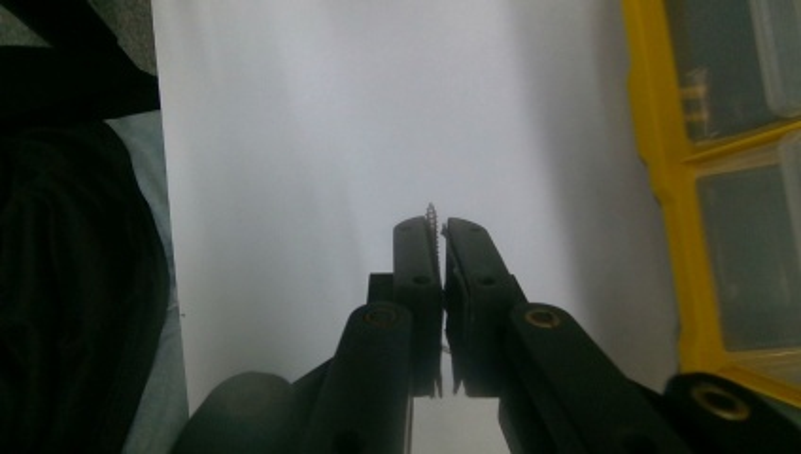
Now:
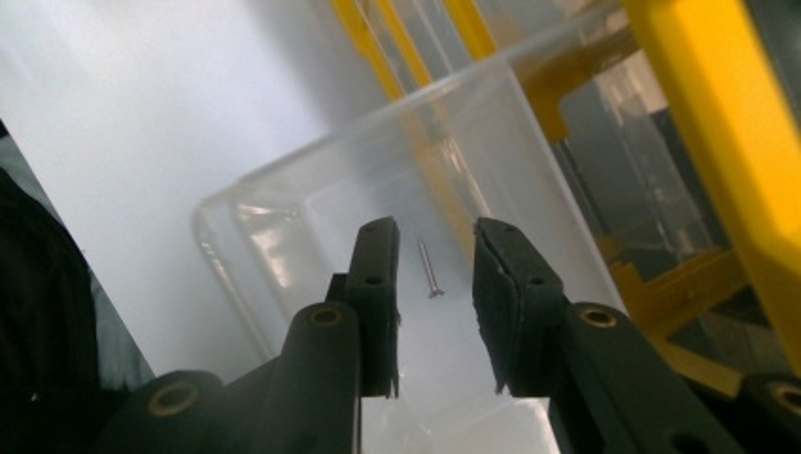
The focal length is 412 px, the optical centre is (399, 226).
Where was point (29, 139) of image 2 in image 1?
[180, 145]
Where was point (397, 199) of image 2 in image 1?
hidden
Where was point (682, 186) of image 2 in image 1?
out of view
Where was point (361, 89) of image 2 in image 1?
[632, 232]
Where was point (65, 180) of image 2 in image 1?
[199, 213]
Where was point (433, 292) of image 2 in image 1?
out of view
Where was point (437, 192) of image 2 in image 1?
hidden
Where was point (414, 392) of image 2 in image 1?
out of view
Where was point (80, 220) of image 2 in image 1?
[195, 271]
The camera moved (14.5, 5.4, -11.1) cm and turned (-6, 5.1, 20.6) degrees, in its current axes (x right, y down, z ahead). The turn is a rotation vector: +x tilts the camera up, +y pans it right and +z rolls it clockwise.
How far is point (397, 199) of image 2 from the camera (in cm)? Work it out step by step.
Match in image 1: hidden, so can't triangulate
Depth ≈ 38.0 cm
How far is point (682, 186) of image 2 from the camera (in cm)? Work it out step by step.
Match in image 1: out of view, so can't triangulate
Depth ≈ 19.0 cm
